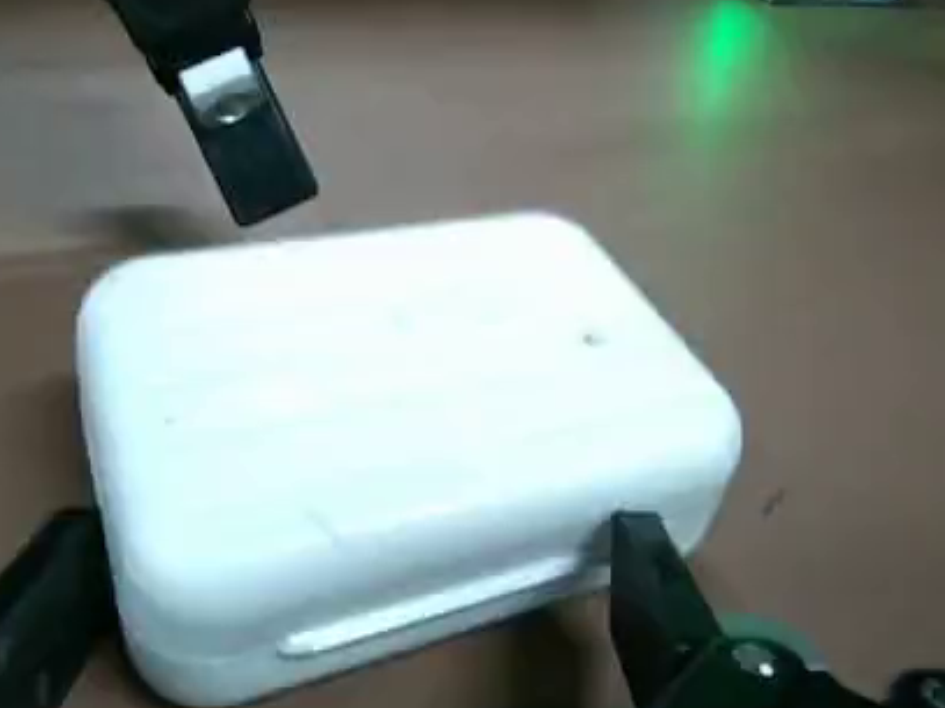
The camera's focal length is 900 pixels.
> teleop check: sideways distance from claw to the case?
right by 0.1 in
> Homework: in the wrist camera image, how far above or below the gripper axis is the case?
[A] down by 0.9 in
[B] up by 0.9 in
[B] up by 0.9 in
